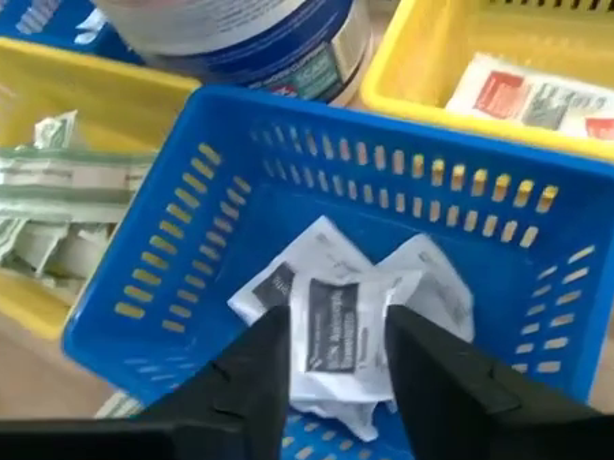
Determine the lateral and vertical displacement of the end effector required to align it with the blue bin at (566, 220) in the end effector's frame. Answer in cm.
7.4 centimetres right, then 1.4 centimetres up

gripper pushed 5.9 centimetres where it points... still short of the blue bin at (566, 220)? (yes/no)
no

